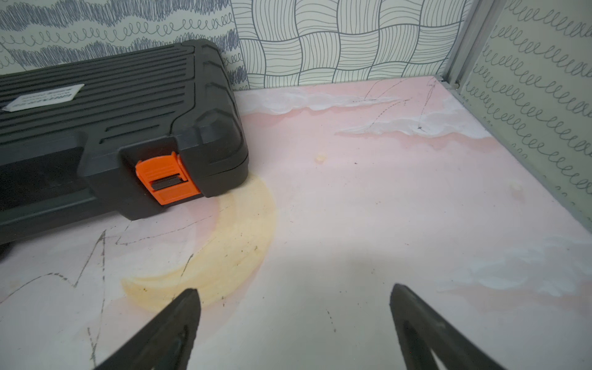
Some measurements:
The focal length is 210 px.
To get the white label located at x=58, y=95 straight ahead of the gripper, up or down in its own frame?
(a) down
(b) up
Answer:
(b) up
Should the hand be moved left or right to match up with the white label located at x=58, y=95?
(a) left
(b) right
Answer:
(a) left
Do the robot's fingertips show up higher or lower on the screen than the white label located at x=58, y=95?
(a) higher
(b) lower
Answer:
(b) lower
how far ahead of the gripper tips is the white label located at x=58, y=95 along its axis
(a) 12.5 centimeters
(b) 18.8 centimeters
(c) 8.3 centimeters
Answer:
(b) 18.8 centimeters
